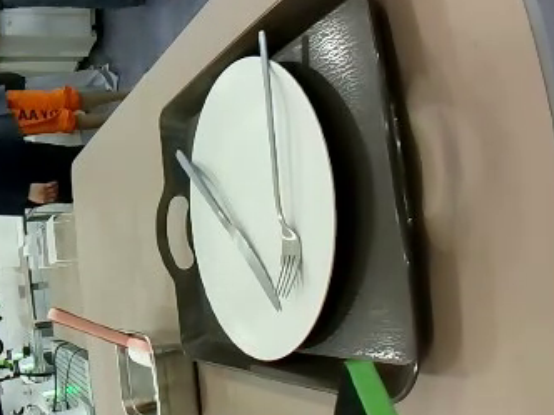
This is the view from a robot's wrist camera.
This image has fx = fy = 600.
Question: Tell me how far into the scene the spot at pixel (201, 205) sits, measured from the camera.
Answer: Roughly 61.6 centimeters.

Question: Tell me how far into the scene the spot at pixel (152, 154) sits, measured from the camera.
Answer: Roughly 80.2 centimeters.

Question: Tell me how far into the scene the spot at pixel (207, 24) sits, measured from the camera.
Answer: Roughly 62.9 centimeters.

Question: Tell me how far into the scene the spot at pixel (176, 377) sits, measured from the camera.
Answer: Roughly 67.8 centimeters.

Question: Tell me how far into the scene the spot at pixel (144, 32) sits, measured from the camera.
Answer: Roughly 326.1 centimeters.

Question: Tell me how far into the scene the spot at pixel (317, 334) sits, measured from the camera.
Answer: Roughly 47.5 centimeters.

